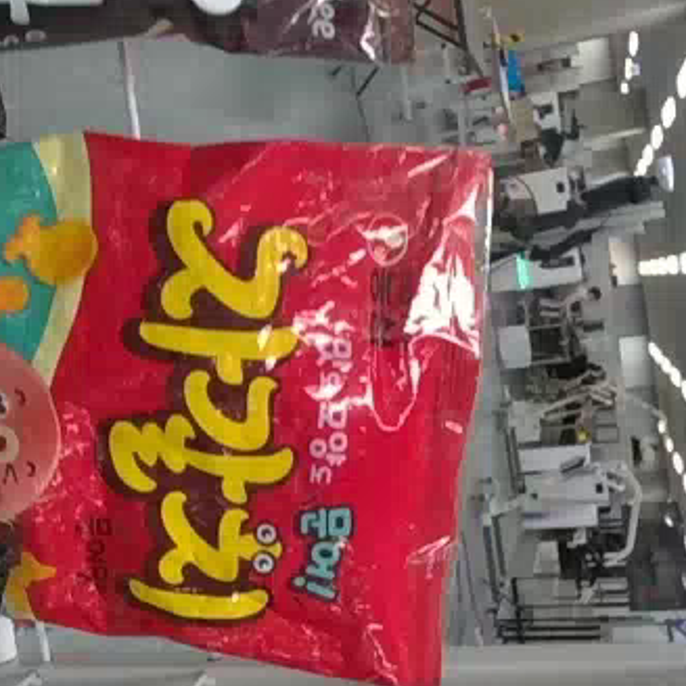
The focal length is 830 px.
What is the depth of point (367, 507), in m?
0.25
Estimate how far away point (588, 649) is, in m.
0.28
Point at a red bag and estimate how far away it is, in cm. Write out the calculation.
Location: (210, 417)
Endpoints: (89, 628), (151, 143)
Size in pixels = √((151 - 89)² + (628 - 143)²) = 489 px
True size ≈ 15.3 cm
Distance = focal length · true size / size in pixels = 830 · 15.3 / 489 = 26.0 cm
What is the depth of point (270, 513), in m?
0.25
